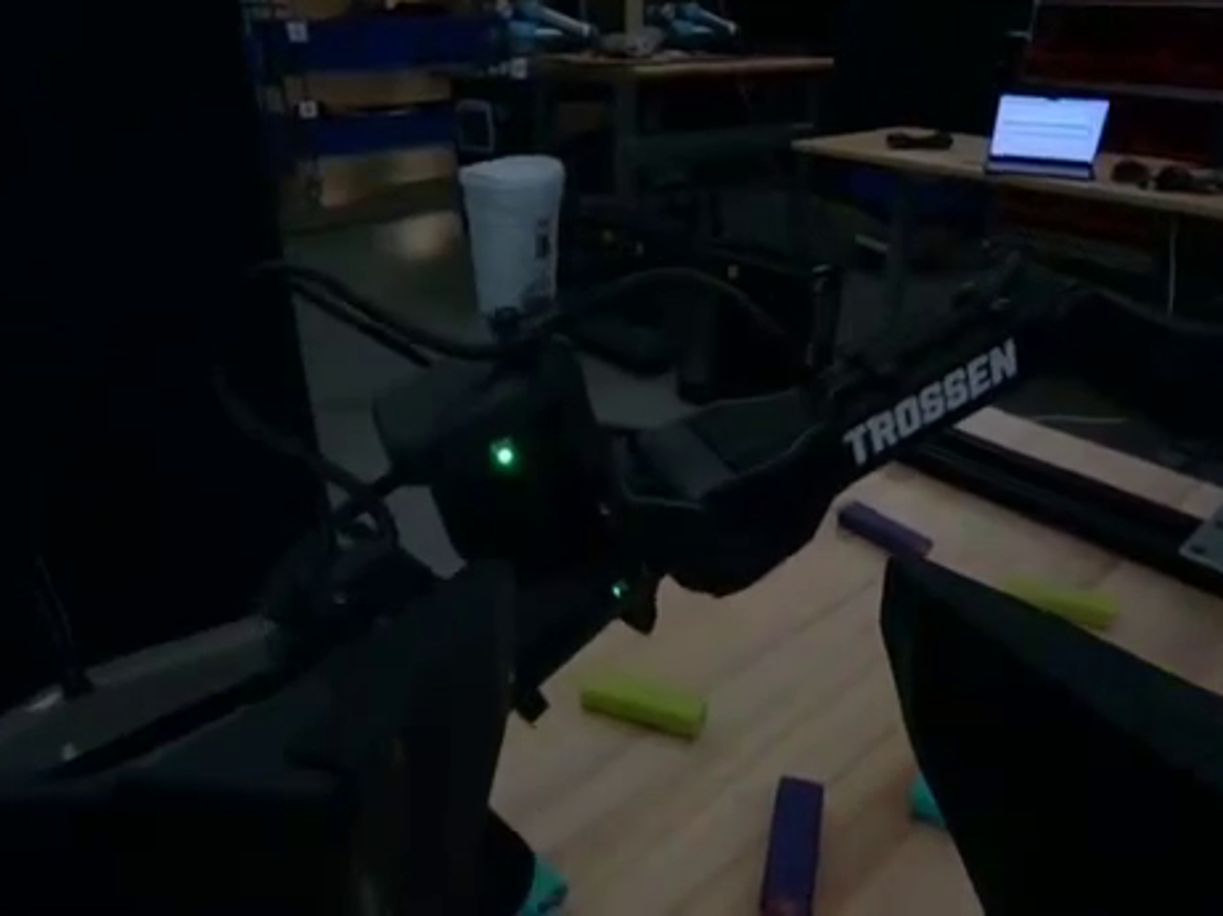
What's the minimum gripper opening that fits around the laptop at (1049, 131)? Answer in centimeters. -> ~30.0 cm
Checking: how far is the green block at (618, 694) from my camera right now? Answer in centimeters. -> ~53.2 cm
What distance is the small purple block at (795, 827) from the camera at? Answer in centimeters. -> ~44.3 cm
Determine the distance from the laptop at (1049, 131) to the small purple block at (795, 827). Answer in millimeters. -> ~2725 mm
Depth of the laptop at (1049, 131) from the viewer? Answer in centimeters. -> ~259.6 cm
